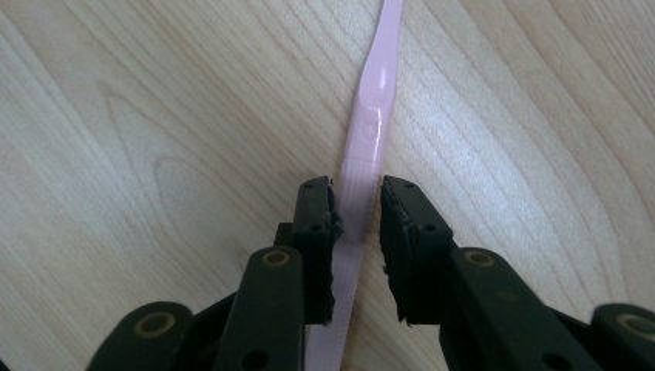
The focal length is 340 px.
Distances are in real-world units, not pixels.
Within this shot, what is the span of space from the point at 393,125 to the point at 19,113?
130 mm

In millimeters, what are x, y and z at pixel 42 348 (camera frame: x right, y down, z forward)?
(-108, 62, 127)

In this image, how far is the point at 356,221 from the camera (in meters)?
0.097

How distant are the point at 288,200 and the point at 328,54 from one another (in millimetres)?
51

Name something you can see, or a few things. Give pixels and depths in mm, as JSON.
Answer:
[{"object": "pink toothbrush", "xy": [363, 164], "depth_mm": 111}, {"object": "tabletop", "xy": [156, 116], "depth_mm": 115}]

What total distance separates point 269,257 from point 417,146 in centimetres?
6.8

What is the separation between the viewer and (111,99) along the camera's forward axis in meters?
0.115

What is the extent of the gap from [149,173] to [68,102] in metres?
0.037

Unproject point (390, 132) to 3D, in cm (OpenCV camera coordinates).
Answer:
(2.1, -1.8, 11.3)

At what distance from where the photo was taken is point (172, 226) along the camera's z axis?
0.393 feet

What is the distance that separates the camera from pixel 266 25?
11.0 cm

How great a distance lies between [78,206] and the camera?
120 mm

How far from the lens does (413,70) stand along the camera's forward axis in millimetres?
110

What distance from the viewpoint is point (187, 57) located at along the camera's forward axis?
0.369 ft

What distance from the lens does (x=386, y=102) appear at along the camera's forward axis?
111 mm
